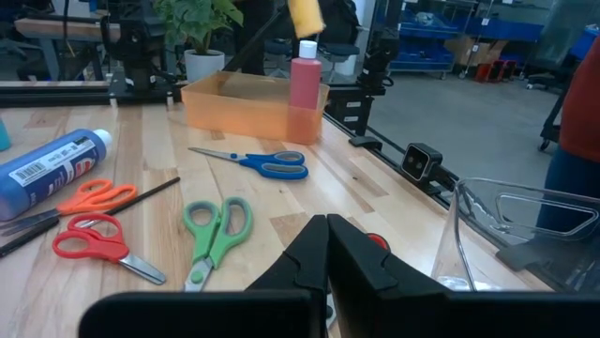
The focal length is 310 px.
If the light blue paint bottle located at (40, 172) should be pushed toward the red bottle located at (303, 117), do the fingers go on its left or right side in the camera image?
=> left
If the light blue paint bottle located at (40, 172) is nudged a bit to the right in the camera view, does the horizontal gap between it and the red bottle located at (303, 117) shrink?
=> yes
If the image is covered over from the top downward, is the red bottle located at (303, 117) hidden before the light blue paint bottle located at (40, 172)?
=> yes
